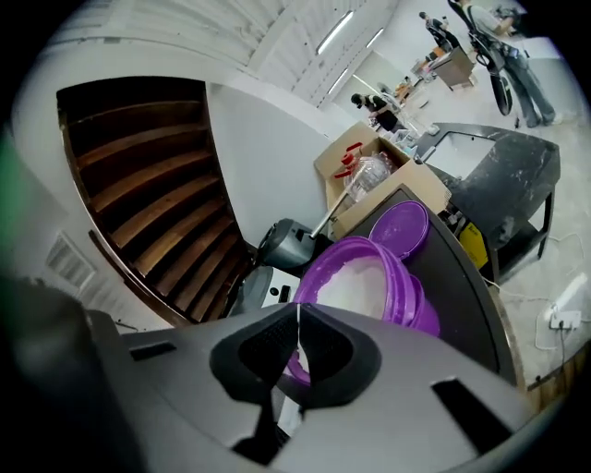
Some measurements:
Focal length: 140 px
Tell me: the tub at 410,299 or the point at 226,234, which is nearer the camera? The tub at 410,299, I think.
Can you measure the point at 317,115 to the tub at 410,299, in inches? Approximately 74.3 inches.
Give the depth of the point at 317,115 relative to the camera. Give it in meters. Somewhere near 1.314 meters.
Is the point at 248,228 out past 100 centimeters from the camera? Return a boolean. true
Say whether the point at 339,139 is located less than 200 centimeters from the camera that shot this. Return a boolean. true
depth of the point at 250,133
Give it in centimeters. It's about 113.7 centimeters away.
